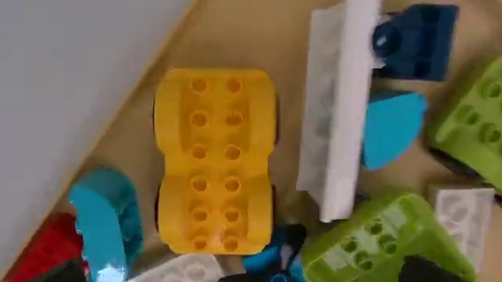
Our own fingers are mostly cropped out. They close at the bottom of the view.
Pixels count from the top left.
Along the gripper's forward direction, how far do the fingertips have left to the white panel block at pixel (336, 104)? (Unit: cm)
6.6 cm
How much reach is still needed along the approach axis to get level with the green block at pixel (377, 258)? (Unit: cm)
6.8 cm
How far must the fingertips go to be at the teal block at pixel (107, 229)? (Unit: cm)
9.7 cm
Do I correct left or right to get aligned with the green block at pixel (377, 258)?
Right
